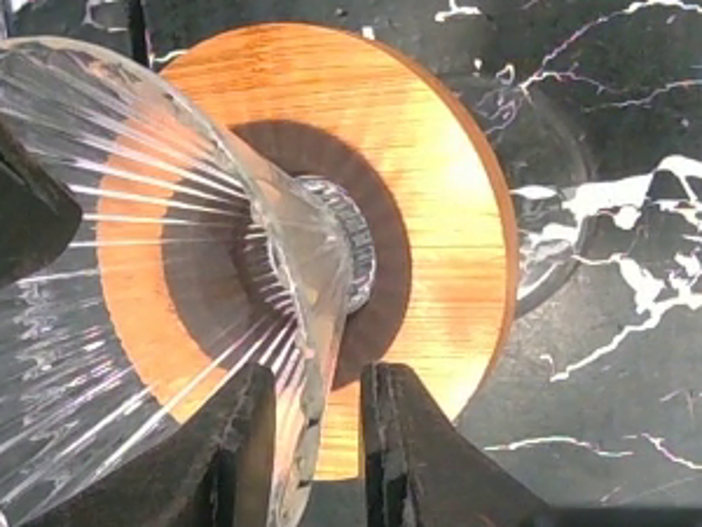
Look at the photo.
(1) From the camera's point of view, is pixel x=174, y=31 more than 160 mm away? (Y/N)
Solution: Y
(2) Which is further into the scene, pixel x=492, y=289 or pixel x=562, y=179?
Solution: pixel x=562, y=179
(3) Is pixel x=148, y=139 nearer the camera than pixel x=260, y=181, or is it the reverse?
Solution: pixel x=260, y=181
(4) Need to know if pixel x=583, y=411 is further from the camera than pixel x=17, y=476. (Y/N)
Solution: Y
